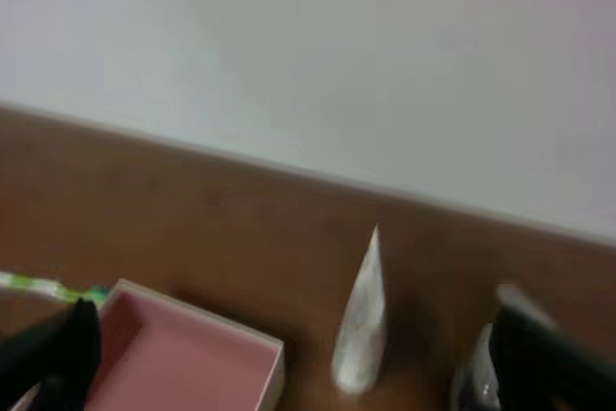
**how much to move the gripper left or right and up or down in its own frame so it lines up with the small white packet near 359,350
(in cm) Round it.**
To line the gripper up with the small white packet near 359,350 in its own frame, it should move 6 centimetres right and 21 centimetres down.

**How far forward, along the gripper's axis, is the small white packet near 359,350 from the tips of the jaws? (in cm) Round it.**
I'd say 19 centimetres.

